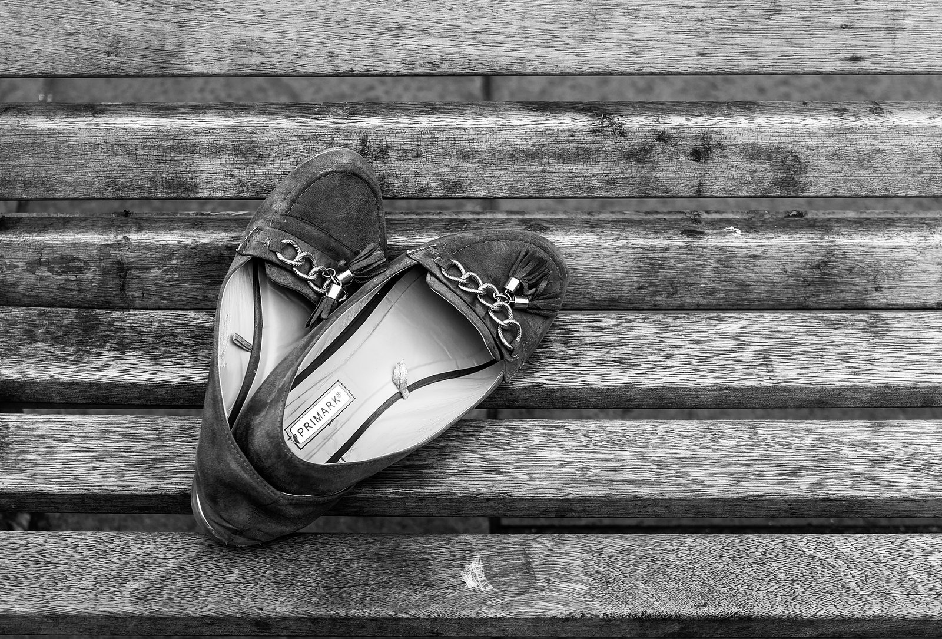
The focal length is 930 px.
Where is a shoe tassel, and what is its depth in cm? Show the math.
Position in the image: (345, 277)
Edges: (307, 320), (380, 249)
Size in pixels = sqrt((380 - 307)^2 + (320 - 249)^2) = 102 px
Real size: about 6.0 cm
Distance = focal length * real size / size in pixels = 930 * 6.0 / 102 = 54.7 cm
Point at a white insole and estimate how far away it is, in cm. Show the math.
Position in the image: (373, 389)
Edges: (290, 450), (469, 321)
Size in pixels = sqrt((469 - 290)^2 + (450 - 321)^2) = 221 px
Real size: about 13.2 cm
Distance = focal length * real size / size in pixels = 930 * 13.2 / 221 = 55.5 cm
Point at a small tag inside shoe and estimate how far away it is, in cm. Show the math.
Position in the image: (319, 414)
Edges: (291, 440), (346, 389)
Size in pixels = sqrt((346 - 291)^2 + (440 - 389)^2) = 75 px
Real size: about 4.3 cm
Distance = focal length * real size / size in pixels = 930 * 4.3 / 75 = 53.3 cm
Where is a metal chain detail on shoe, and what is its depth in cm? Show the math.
Position in the image: (492, 305)
Edges: (450, 260), (519, 343)
Size in pixels = sqrt((519 - 450)^2 + (343 - 260)^2) = 108 px
Real size: about 6.3 cm
Distance = focal length * real size / size in pixels = 930 * 6.3 / 108 = 54.2 cm
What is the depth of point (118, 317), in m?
0.566
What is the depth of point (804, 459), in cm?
54.6
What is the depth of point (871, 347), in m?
0.565
